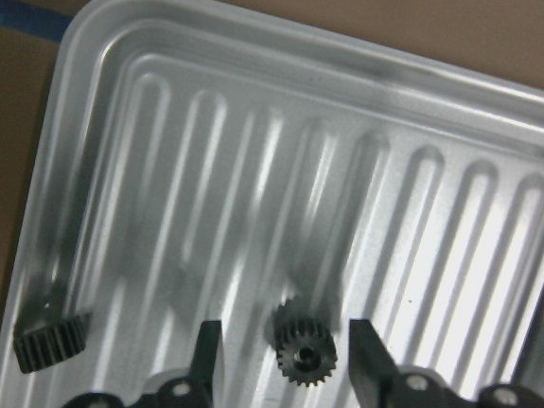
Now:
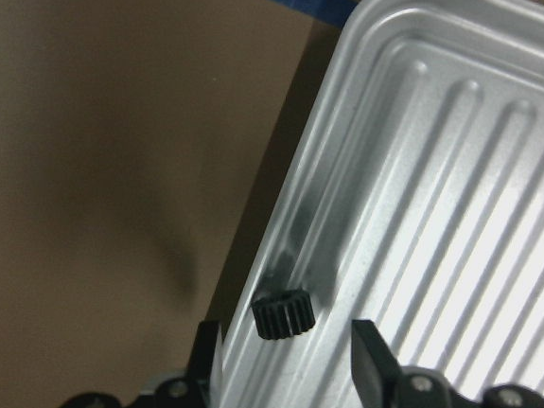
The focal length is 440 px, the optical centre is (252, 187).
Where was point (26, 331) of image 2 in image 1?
out of view
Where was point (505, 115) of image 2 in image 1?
[251, 119]
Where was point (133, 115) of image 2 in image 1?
out of view
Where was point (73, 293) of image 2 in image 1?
out of view
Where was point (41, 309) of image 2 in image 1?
out of view
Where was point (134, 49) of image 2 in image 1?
out of view
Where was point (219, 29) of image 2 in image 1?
out of view
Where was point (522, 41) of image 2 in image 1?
[251, 46]
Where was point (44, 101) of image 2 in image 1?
out of view
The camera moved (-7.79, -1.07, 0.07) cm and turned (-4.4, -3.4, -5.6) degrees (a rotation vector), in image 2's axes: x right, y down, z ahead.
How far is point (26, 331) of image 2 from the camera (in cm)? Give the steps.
In image 1: out of view, so can't triangulate
Estimated depth ≈ 18.3 cm
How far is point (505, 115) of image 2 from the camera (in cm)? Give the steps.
In image 1: (251, 119)
Lens distortion: small
With the camera's turn undone = (251, 119) rotated by (4.4, 3.4, 5.6) degrees = (286, 85)
Parallax in x = 286 − 505 = -219 px
Pixels from centre = 286 − 252 = 34 px
Depth = (focal length × move right − pixels from centre × move ahead) / parallax = (440 × (-7.79) − 34 × 0.07) / (-219) = (-3427.6 − 2.38) / (-219) = -3429.98 / (-219) = 15.7 cm
